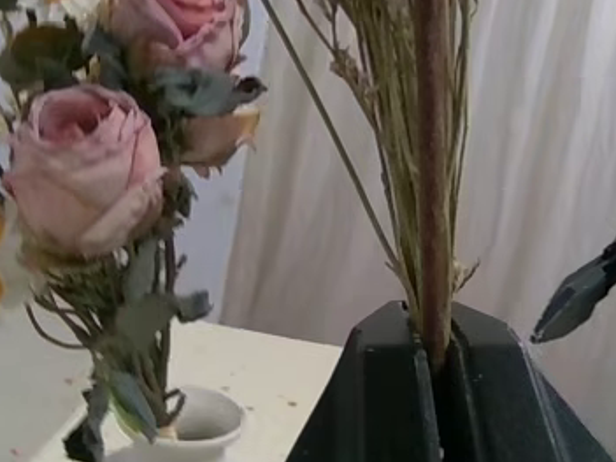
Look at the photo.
In this image, the depth of pixel <167, 111> is roughly 7.1 in.
The scene depth at pixel <474, 436> is 2.5 in.
Comparing pixel <455, 74> with pixel <158, 123>, the nearer to the camera is pixel <455, 74>.
Relative to the camera, pixel <141, 308> sits at a depth of 7.8 in.
The range from the camera to pixel <478, 355> is 2.9 in.
